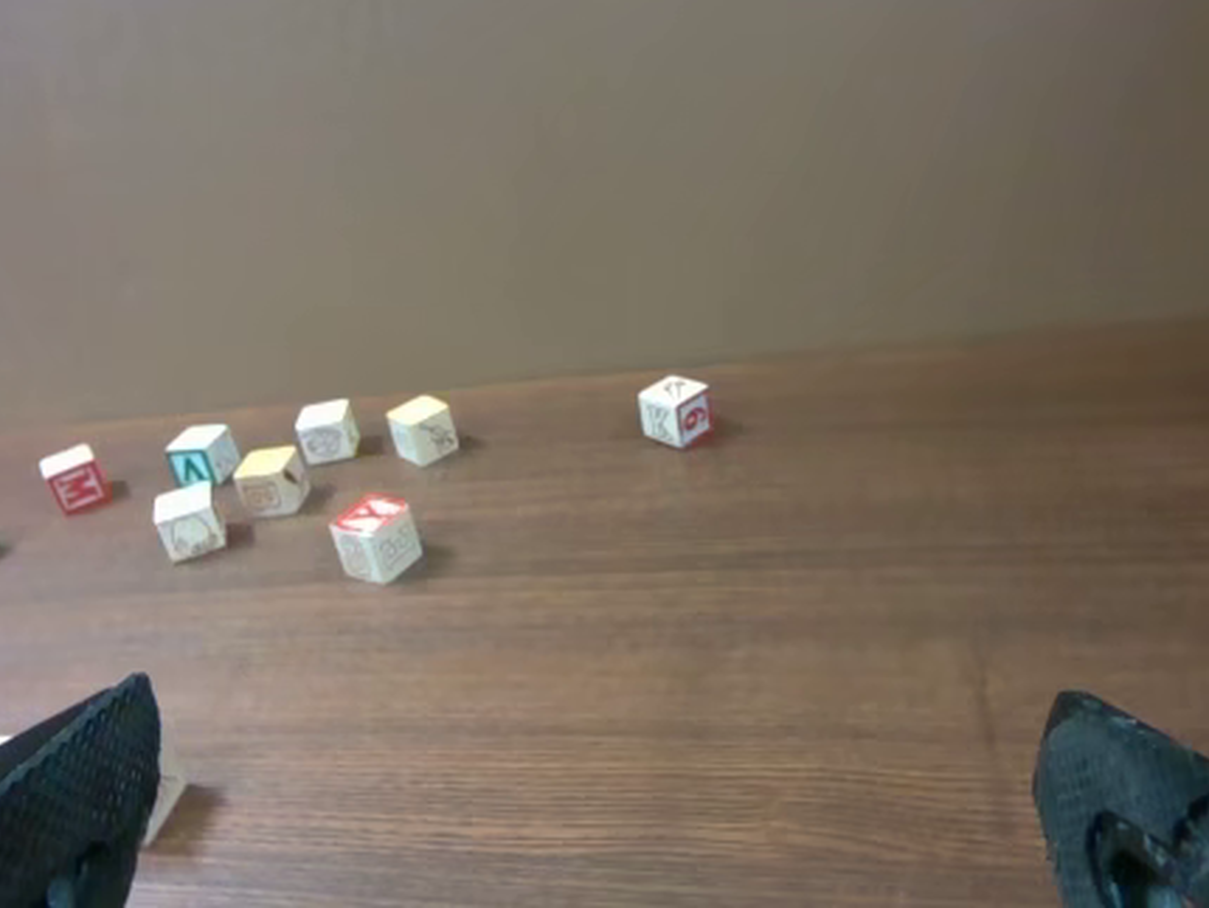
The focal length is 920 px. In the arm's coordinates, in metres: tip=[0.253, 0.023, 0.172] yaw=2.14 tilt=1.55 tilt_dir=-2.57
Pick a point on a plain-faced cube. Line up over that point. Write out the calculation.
Plain-faced cube: at (673, 403)
Where the gripper would land: below the image
Error right in the image ~ 0.015 m
Error up in the image ~ 0.399 m
Image right, in the arm's axes = (cos(yaw), sin(yaw)) = (cos(2.14), sin(2.14)) = (-0.539, 0.842)
Image up, in the arm's axes = (-sin(yaw), cos(yaw)) = (-0.842, -0.539)
Move = error right * image right + error up * image up = 0.015 * (-0.539, 0.842) + 0.399 * (-0.842, -0.539) = (-0.344, -0.202) m
Goal = tip + move = (0.253, 0.023) + (-0.344, -0.202) = (-0.091, -0.179) m
Length of the move = sqrt((-0.344)**2 + (-0.202)**2) = 0.399 m
Lined up to begin with (within 0.02 m)? 0.399 >= 0.02, so no
